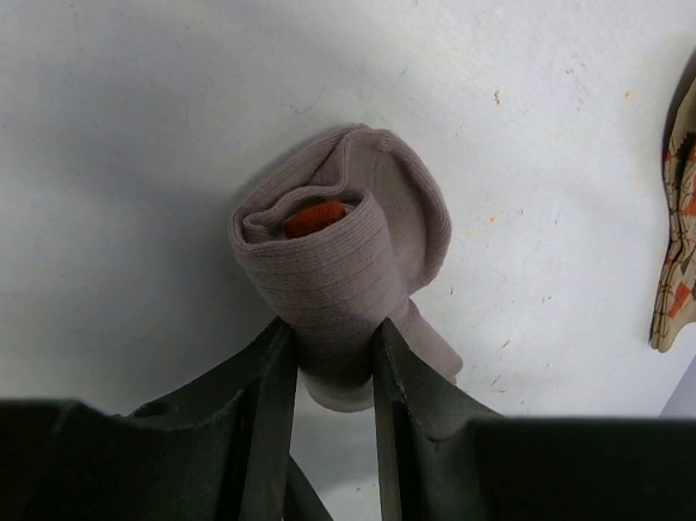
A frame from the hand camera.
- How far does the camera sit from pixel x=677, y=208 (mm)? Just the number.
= 338
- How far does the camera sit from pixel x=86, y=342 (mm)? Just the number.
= 130
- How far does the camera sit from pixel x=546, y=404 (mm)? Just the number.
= 353
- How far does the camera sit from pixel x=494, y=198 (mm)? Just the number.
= 212
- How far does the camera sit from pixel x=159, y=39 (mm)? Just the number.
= 112
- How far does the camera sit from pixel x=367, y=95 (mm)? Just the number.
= 151
